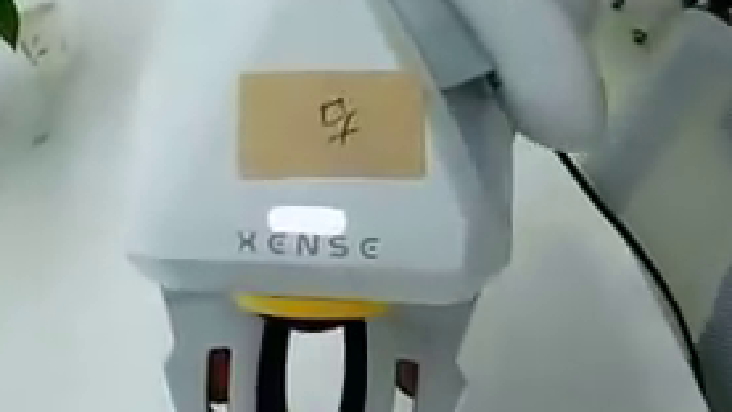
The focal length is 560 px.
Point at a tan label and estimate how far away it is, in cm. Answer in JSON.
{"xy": [310, 122], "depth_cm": 7.5}
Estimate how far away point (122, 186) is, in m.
0.460
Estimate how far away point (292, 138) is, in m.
0.075
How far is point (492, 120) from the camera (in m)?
0.096
